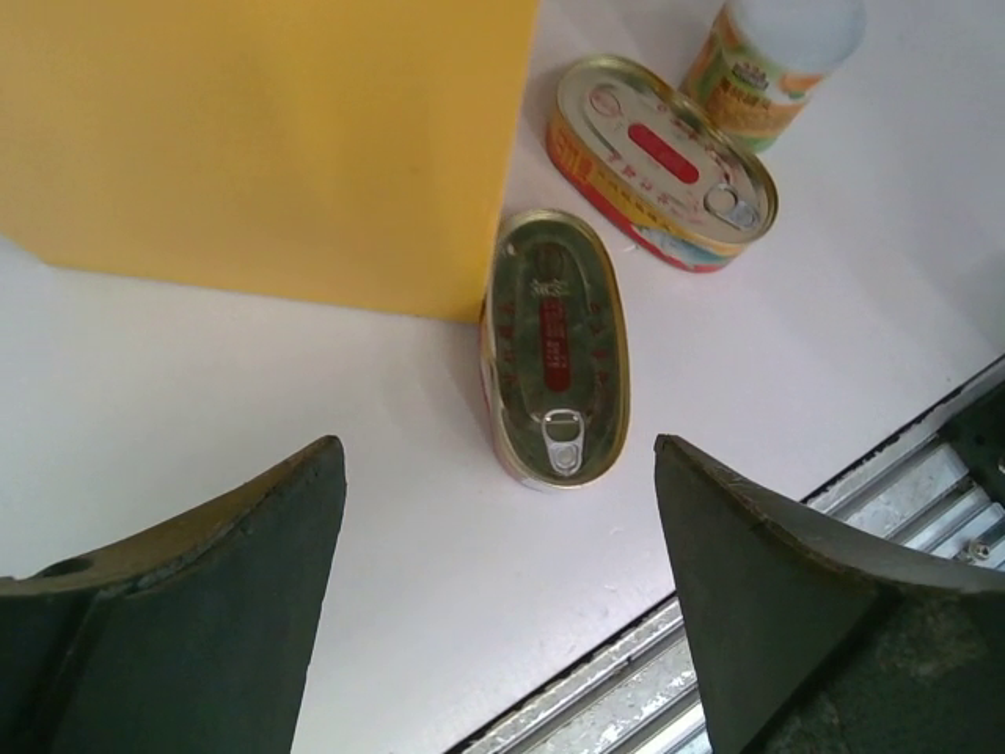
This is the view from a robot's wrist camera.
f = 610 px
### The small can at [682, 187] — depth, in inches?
Around 13.6 inches.

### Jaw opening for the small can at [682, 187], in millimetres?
Roughly 79 millimetres.

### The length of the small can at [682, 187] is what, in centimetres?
I'd put the small can at [682, 187] at 14.1 centimetres.

